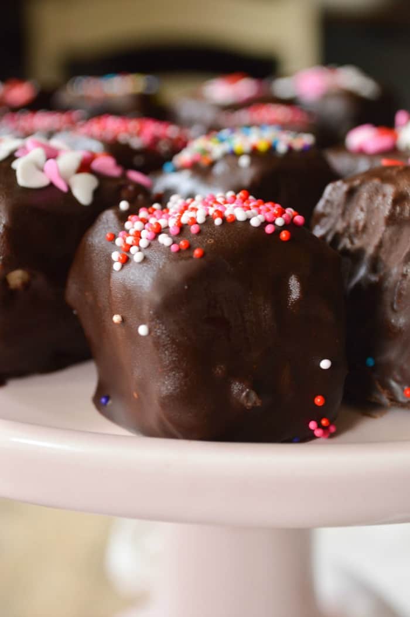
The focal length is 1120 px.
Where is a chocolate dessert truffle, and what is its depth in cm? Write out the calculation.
Pixel: (212, 321)
Edges: (77, 257), (341, 381)
Size in the image = sqrt((341 - 77)^2 + (381 - 257)^2) = 292 px
Physical size ≈ 4.8 cm
Distance = focal length * physical size / size in the image = 1120 * 4.8 / 292 = 18.4 cm
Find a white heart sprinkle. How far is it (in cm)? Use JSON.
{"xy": [32, 170], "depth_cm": 20.8}
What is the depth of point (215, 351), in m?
0.179
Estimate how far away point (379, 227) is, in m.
0.195
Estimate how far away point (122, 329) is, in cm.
18.6
